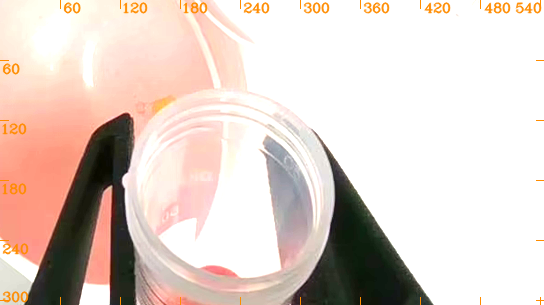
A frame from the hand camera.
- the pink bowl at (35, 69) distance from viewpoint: 27.1cm.
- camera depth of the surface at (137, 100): 28.1cm.
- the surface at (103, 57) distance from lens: 27.7cm.
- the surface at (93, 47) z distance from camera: 27.5cm.
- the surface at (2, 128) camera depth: 26.7cm.
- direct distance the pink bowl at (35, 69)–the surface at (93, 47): 3.1cm.
